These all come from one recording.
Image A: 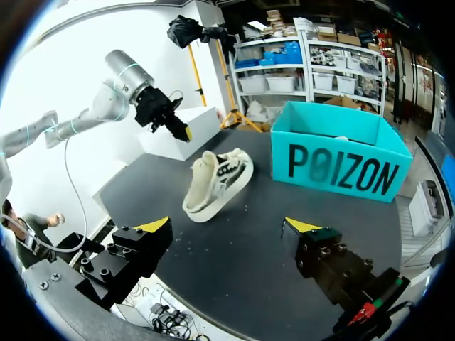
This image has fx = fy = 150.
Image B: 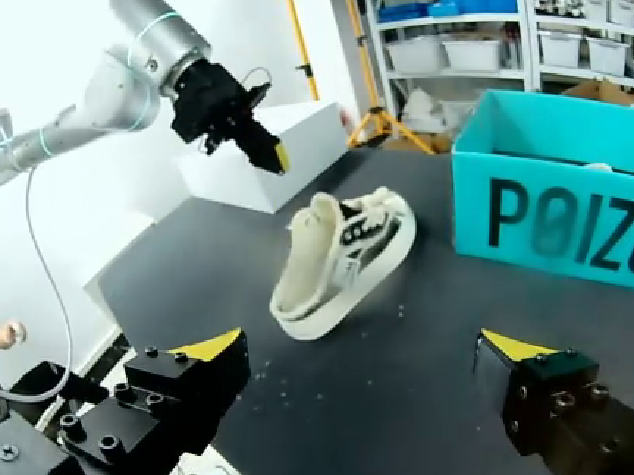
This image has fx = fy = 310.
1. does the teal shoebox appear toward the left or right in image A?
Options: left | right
right
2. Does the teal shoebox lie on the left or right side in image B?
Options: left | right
right
